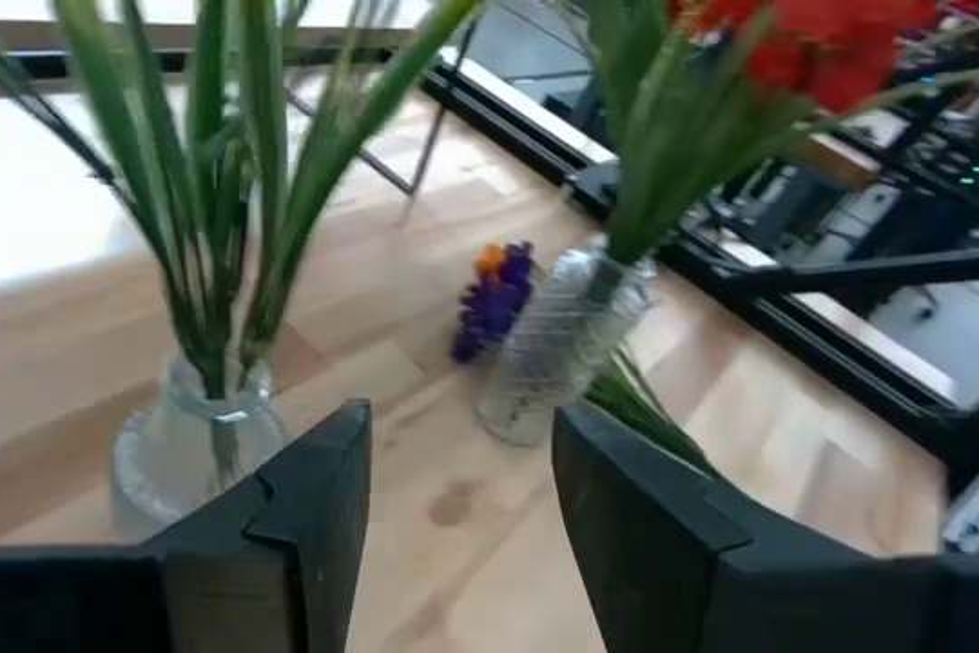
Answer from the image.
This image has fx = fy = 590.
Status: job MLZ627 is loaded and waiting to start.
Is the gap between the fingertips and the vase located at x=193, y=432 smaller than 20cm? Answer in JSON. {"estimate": true}
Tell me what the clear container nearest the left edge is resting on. a wooden tabletop
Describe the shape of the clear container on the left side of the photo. It has a wide, rounded body that narrows to a neck at the top.
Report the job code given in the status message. The job code is MLZ627.
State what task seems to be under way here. The gripper seems to be arranging artificial flowers in vases.
